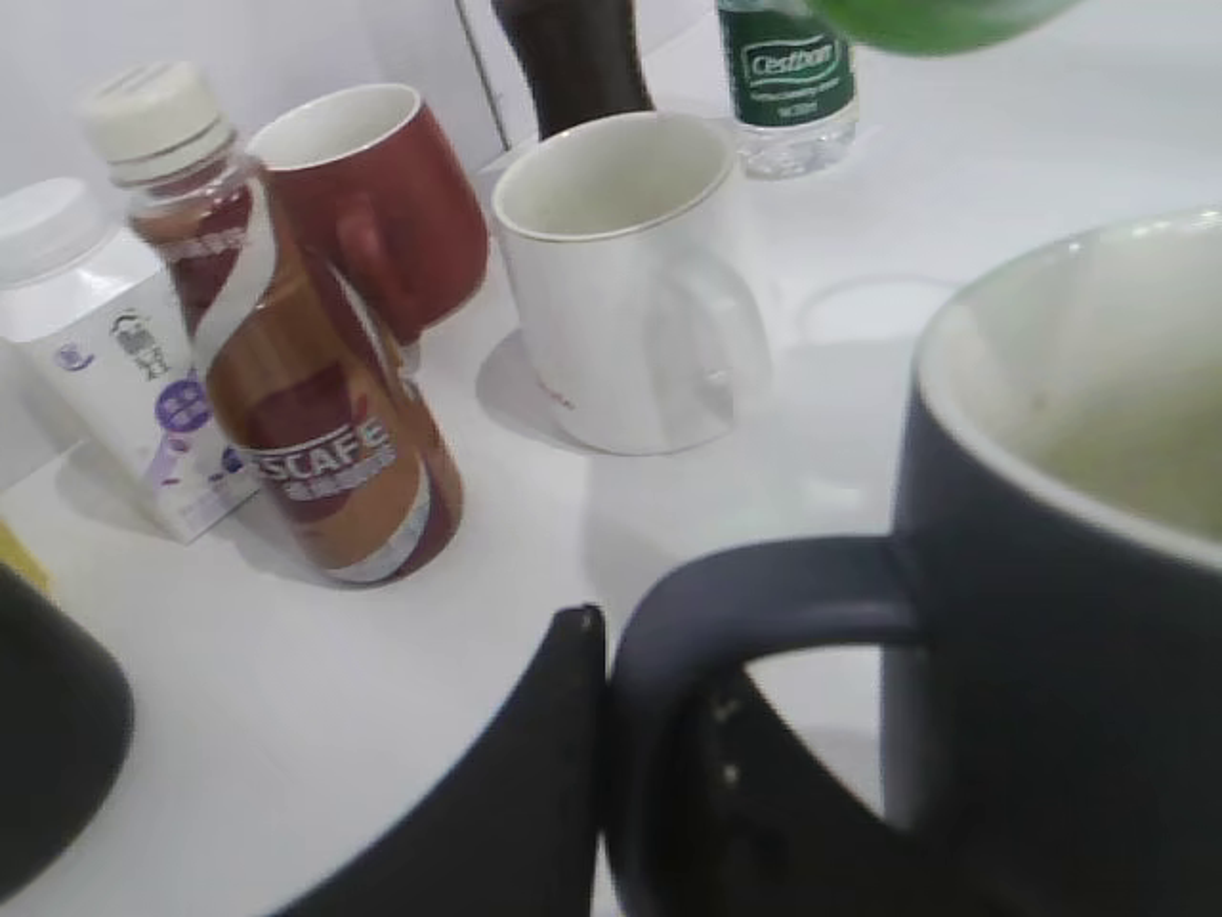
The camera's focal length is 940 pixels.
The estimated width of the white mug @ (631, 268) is 2.9 in.
